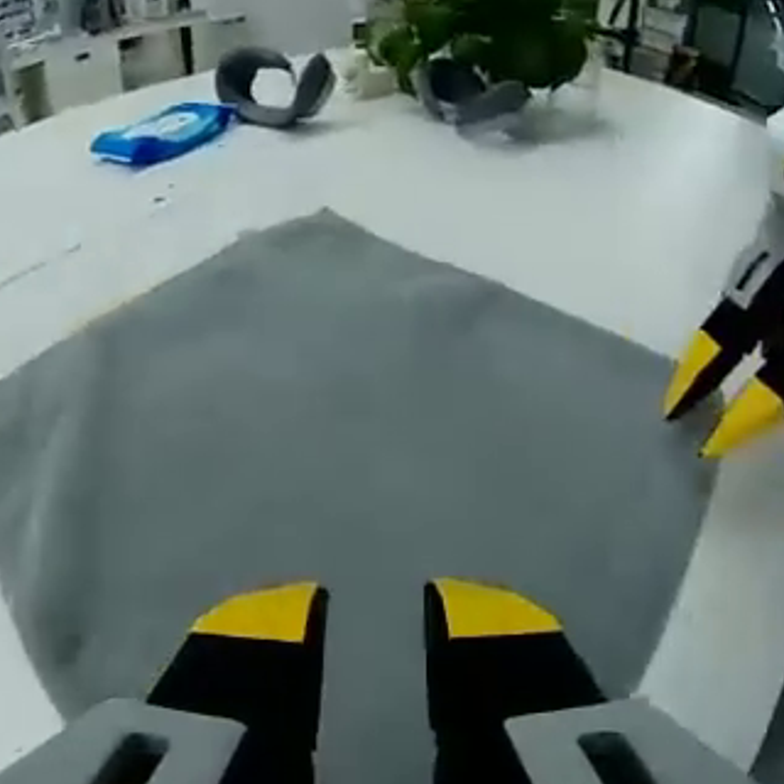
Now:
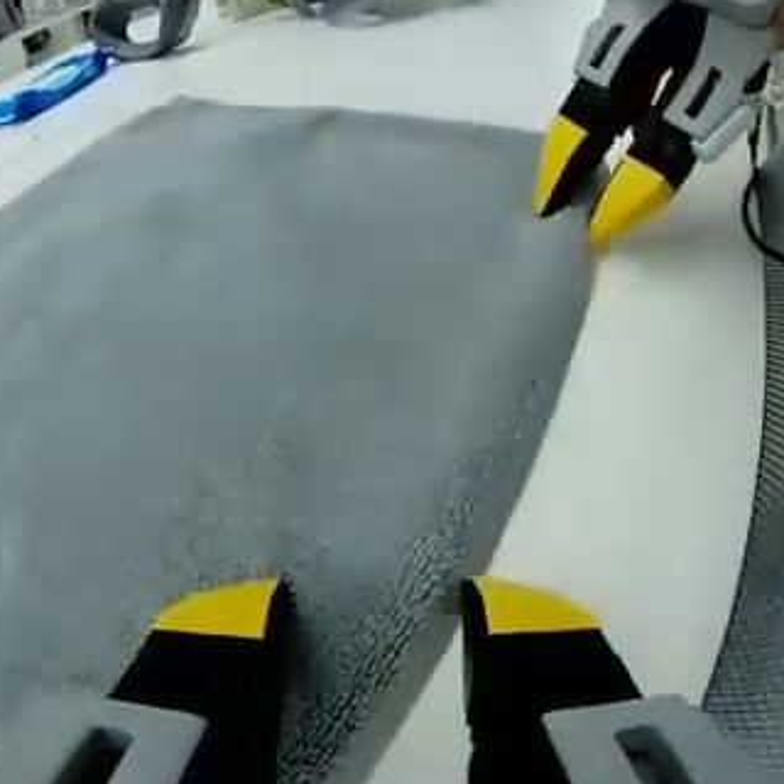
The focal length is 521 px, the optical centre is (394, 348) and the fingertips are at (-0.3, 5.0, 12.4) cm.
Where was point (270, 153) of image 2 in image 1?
[422, 311]
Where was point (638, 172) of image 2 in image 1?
[760, 394]
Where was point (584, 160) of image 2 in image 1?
[713, 372]
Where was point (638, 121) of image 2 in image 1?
[767, 342]
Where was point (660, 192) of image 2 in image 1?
[776, 413]
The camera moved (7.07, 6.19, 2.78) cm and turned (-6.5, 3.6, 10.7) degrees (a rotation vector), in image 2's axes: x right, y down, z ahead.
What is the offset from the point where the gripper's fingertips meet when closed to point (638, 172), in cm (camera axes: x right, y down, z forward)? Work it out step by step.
In image 1: (760, 394)
Lens distortion: too large to triangulate
Depth ≈ 19.2 cm
Right of the camera ≈ 10.2 cm
Down from the camera ≈ -7.4 cm
From the fingertips = (right, down, depth) − fingertips = (10.2, -7.4, 19.2) − (-0.3, 5.0, 12.4) = (10.5, -12.4, 6.8) cm
Would closing now pinch that exact spot? no
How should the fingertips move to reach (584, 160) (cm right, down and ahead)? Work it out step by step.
In image 1: (713, 372)
Lens distortion: too large to triangulate
Depth ≈ 22.0 cm
Right of the camera ≈ 8.8 cm
Down from the camera ≈ -8.8 cm
From the fingertips = (right, down, depth) − fingertips = (8.8, -8.8, 22.0) − (-0.3, 5.0, 12.4) = (9.1, -13.8, 9.6) cm
Would closing now pinch that exact spot? no
